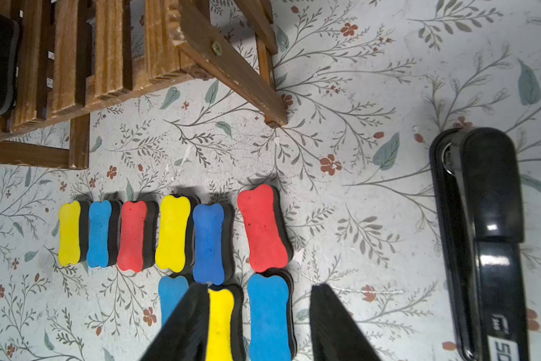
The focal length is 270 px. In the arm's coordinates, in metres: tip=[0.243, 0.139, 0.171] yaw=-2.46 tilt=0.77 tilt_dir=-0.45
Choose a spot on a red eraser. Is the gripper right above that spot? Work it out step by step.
Red eraser: at (259, 202)
Where the gripper would land: (331, 242)
Error right in the picture ≈ -0.063 m
Error up in the picture ≈ 0.033 m
Picture right, in the arm's axes = (cos(yaw), sin(yaw)) = (cos(-2.46), sin(-2.46)) = (-0.777, -0.630)
Picture up, in the arm's axes = (-sin(yaw), cos(yaw)) = (0.630, -0.777)
Move = error right × picture right + error up × picture up = -0.063 × (-0.777, -0.630) + 0.033 × (0.630, -0.777) = (0.070, 0.014) m
Goal = tip + move = (0.243, 0.139) + (0.070, 0.014) = (0.313, 0.153) m
Length of the move = √(0.070² + 0.014²) = 0.071 m
Lined up (within 0.02 m)? 0.071 ≥ 0.02, so no
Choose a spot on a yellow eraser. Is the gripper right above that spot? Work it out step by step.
Yellow eraser: at (175, 229)
Where the gripper would land: (331, 242)
Error right in the picture ≈ -0.158 m
Error up in the picture ≈ 0.007 m
Picture right, in the arm's axes = (cos(yaw), sin(yaw)) = (cos(-2.46), sin(-2.46)) = (-0.777, -0.630)
Picture up, in the arm's axes = (-sin(yaw), cos(yaw)) = (0.630, -0.777)
Move = error right × picture right + error up × picture up = -0.158 × (-0.777, -0.630) + 0.007 × (0.630, -0.777) = (0.127, 0.094) m
Goal = tip + move = (0.243, 0.139) + (0.127, 0.094) = (0.370, 0.233) m
Length of the move = √(0.127² + 0.094²) = 0.158 m
Lined up (within 0.02 m)? 0.158 ≥ 0.02, so no
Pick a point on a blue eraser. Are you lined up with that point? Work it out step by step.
Blue eraser: at (269, 291)
Where the gripper would land: (331, 242)
Error right in the picture ≈ -0.054 m
Error up in the picture ≈ -0.039 m
Picture right, in the arm's axes = (cos(yaw), sin(yaw)) = (cos(-2.46), sin(-2.46)) = (-0.777, -0.630)
Picture up, in the arm's axes = (-sin(yaw), cos(yaw)) = (0.630, -0.777)
Move = error right × picture right + error up × picture up = -0.054 × (-0.777, -0.630) + (-0.039) × (0.630, -0.777) = (0.017, 0.064) m
Goal = tip + move = (0.243, 0.139) + (0.017, 0.064) = (0.260, 0.203) m
Length of the move = √(0.017² + 0.064²) = 0.066 m
Lined up (within 0.02 m)? 0.066 ≥ 0.02, so no
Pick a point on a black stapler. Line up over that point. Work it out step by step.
Black stapler: at (472, 157)
Where the gripper would land: (331, 242)
Error right in the picture ≈ 0.098 m
Error up in the picture ≈ 0.059 m
Picture right, in the arm's axes = (cos(yaw), sin(yaw)) = (cos(-2.46), sin(-2.46)) = (-0.777, -0.630)
Picture up, in the arm's axes = (-sin(yaw), cos(yaw)) = (0.630, -0.777)
Move = error right × picture right + error up × picture up = 0.098 × (-0.777, -0.630) + 0.059 × (0.630, -0.777) = (-0.039, -0.108) m
Goal = tip + move = (0.243, 0.139) + (-0.039, -0.108) = (0.204, 0.031) m
Length of the move = √((-0.039)² + (-0.108)²) = 0.115 m
Lined up before moving (within 0.02 m)? 0.115 ≥ 0.02, so no
